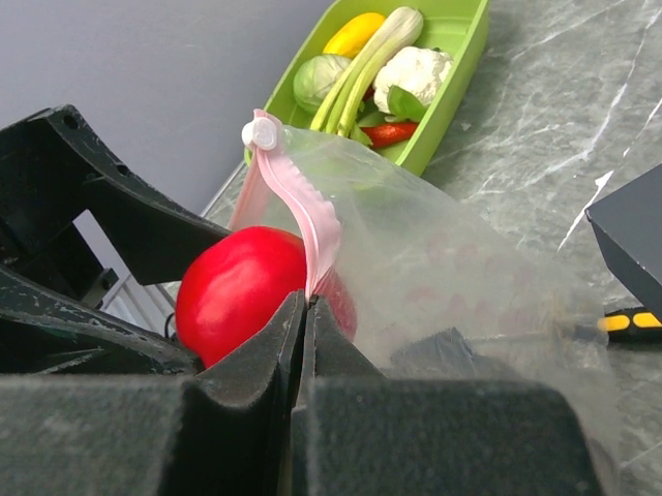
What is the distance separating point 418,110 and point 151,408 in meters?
0.55

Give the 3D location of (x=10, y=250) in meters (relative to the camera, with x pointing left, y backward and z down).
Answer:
(0.140, -0.193, 0.001)

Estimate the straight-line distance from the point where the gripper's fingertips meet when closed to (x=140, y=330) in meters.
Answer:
0.07

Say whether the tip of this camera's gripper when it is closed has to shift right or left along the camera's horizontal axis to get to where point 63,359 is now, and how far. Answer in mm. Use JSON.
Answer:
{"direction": "left", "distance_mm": 92}

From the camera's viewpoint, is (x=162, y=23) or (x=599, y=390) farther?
(x=162, y=23)

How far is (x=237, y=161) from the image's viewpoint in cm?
82.5

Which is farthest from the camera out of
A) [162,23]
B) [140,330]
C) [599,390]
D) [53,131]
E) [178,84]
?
[178,84]

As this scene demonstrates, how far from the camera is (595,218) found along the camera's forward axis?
0.18 meters

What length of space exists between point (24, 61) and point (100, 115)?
111 millimetres

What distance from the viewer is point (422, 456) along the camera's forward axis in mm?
30

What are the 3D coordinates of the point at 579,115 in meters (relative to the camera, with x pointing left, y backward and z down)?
(-0.276, -0.497, -0.147)

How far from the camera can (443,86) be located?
0.51m

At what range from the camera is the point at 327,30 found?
703 millimetres

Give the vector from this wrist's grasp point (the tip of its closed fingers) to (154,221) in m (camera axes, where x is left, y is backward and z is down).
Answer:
(0.079, -0.071, -0.031)

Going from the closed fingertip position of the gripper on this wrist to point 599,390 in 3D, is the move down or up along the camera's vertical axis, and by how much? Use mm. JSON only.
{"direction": "down", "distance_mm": 98}

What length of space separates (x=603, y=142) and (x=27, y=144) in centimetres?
50.7

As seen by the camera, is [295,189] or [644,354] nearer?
[295,189]

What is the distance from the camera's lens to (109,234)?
23.3 cm

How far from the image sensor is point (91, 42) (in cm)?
60.7

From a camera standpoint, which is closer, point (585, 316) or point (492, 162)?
point (585, 316)

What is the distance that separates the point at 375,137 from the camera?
1.966ft

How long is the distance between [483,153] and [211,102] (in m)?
0.46

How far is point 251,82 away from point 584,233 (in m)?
0.58

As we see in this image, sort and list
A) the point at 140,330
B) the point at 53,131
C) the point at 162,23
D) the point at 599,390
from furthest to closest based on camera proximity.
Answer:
the point at 162,23 → the point at 599,390 → the point at 53,131 → the point at 140,330

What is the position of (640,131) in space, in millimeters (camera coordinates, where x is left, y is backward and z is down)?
(-315, -455, -118)

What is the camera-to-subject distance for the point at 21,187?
7.64 inches

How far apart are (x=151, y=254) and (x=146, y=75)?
0.54 m
